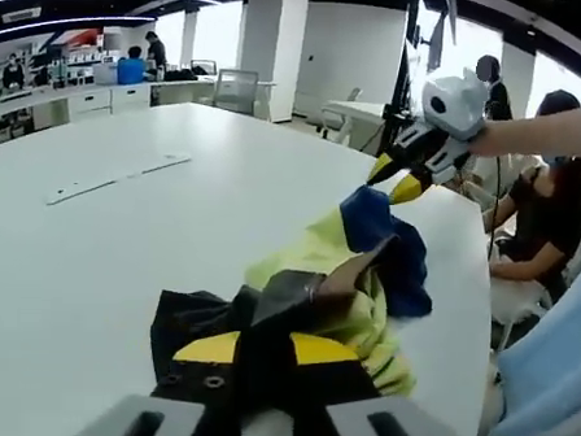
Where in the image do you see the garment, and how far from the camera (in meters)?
(333, 291), 0.146 meters

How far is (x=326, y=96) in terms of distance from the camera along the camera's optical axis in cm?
472.8

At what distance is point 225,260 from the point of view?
0.28 meters

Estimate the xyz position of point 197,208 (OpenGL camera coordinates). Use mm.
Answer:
(-123, 13, -350)

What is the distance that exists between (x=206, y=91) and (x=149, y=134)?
8.294 ft

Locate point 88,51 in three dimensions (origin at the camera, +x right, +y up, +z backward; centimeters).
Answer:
(-440.2, 381.3, -400.7)

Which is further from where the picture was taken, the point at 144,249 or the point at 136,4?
the point at 136,4

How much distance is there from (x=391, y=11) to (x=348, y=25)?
872 millimetres

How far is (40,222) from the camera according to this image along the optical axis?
24.9 cm

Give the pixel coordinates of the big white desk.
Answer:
(16, 265)

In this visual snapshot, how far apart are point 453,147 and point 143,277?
1.225 feet

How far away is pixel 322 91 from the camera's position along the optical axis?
472.1 cm

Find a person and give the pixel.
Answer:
[545, 219]

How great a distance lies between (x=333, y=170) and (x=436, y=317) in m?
0.39

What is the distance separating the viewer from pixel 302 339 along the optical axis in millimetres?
110

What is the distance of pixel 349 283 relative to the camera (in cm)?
16.0

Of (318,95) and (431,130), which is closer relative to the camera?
(431,130)

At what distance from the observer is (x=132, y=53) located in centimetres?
308.2

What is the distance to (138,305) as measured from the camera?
0.20m

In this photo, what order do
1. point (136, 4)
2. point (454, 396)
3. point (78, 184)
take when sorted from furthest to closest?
point (136, 4) → point (78, 184) → point (454, 396)
